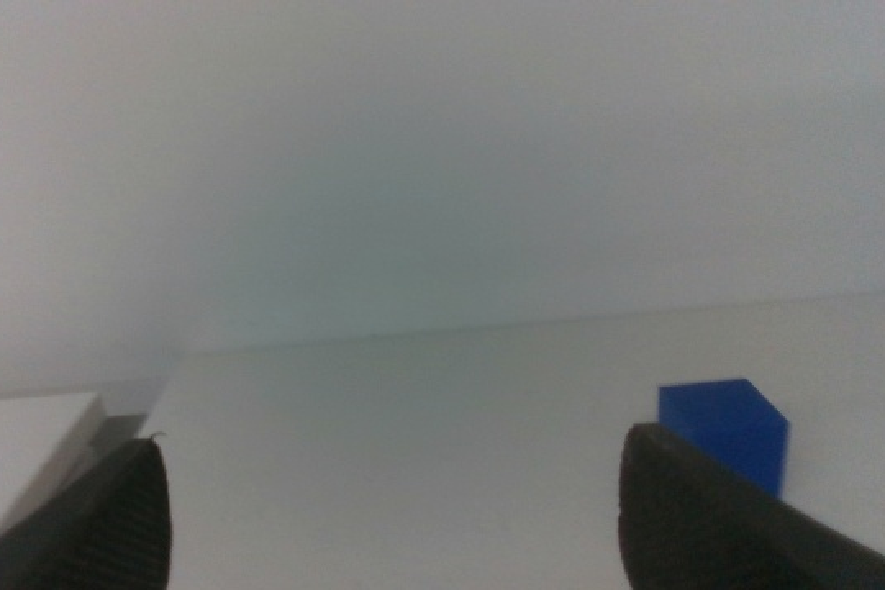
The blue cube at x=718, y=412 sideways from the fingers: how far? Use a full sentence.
Relative to the jaws, the side-to-side position of the blue cube at x=718, y=412 is 0.181 m to the right.
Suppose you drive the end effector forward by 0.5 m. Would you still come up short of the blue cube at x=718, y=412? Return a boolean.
false
